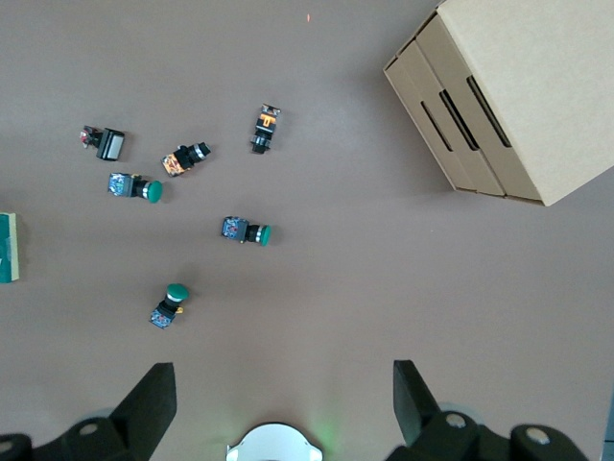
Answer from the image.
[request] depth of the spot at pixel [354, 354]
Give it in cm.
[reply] about 70.6 cm
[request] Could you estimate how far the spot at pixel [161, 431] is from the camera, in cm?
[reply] about 13.6 cm
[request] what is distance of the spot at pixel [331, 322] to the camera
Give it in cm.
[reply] about 69.3 cm
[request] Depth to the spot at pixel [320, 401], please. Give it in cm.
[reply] about 72.3 cm
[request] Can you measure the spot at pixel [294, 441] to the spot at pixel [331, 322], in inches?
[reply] about 9.6 in
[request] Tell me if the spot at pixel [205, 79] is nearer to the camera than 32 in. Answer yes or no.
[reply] yes
